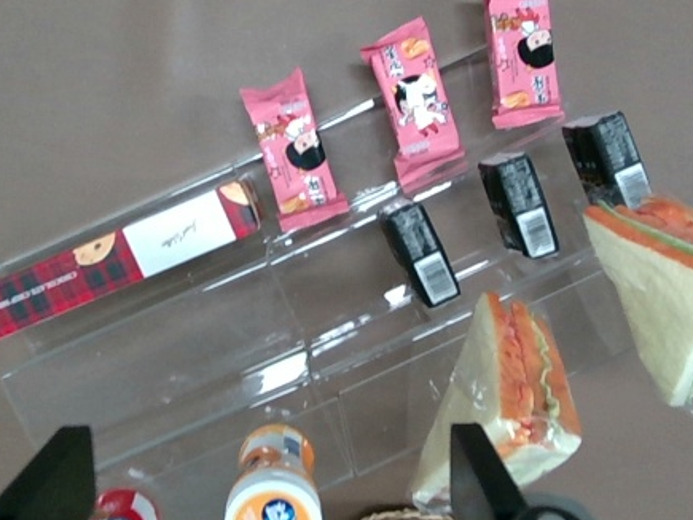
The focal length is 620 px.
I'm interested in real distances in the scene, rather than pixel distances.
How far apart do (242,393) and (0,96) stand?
1.133ft

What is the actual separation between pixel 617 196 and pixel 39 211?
18.78 inches

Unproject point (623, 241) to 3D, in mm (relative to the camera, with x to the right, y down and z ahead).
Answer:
(170, -12, 384)

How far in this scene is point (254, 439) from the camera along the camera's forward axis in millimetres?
412

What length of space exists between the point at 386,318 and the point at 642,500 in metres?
0.31

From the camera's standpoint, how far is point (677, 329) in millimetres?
372

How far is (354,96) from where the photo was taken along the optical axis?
546mm

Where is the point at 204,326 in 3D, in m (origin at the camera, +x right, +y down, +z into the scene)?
(-0.130, 0.060, 0.562)

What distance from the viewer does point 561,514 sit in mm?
100

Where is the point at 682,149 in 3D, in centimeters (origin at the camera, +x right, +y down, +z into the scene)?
(31.3, -10.4, 58.0)

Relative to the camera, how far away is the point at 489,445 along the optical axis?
12.9 cm

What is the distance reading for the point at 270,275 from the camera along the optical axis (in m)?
0.56

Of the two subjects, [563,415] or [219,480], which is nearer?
[563,415]

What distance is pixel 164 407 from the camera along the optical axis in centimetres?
56.9

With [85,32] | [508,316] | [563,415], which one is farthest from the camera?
[85,32]

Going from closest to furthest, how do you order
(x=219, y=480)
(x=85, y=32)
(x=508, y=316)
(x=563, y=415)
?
(x=563, y=415) → (x=508, y=316) → (x=85, y=32) → (x=219, y=480)

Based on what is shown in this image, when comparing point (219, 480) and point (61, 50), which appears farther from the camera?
point (219, 480)

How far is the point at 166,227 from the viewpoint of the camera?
44.1 cm

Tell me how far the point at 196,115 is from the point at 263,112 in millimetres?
93

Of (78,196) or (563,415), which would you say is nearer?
(563,415)

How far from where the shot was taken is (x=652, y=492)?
62.5 centimetres

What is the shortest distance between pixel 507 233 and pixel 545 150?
140 millimetres

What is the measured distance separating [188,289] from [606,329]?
15.32 inches
